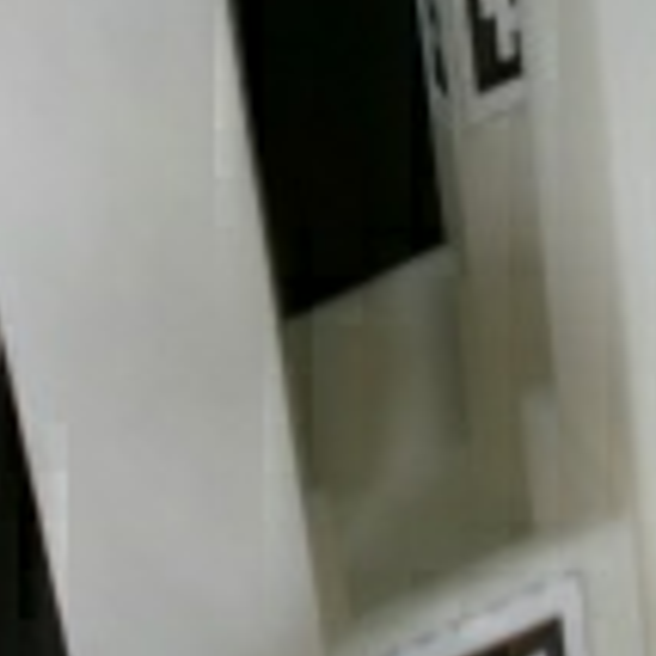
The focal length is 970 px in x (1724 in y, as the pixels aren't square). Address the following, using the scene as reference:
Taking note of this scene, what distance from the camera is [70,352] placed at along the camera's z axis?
0.361ft

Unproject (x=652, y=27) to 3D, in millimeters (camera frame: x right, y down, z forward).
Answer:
(36, -19, 113)

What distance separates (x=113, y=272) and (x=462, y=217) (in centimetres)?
9.6

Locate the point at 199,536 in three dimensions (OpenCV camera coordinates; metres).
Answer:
(-0.015, 0.014, 0.115)

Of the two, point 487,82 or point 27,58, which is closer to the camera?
point 27,58

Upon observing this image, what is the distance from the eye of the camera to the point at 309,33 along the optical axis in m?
0.21

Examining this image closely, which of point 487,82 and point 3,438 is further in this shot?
point 3,438

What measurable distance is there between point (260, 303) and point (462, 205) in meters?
0.09

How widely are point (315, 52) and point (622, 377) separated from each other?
10.4 cm

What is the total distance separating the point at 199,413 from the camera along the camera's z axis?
0.11 meters

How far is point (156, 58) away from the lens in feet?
0.35

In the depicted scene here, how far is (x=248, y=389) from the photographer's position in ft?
0.37

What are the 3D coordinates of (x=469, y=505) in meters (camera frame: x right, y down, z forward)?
(0.031, 0.022, 0.213)

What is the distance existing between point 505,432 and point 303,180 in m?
0.05

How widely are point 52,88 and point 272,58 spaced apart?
0.11 meters

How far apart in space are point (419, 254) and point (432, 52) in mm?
28

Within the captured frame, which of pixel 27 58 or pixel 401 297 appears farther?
pixel 401 297

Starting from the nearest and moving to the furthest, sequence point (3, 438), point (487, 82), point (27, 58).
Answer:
point (27, 58)
point (487, 82)
point (3, 438)

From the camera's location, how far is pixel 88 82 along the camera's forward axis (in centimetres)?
10.6

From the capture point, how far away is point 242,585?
11.6 cm

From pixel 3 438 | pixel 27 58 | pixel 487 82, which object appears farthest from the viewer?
pixel 3 438

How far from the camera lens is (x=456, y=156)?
18.8cm

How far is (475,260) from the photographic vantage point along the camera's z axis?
190 mm
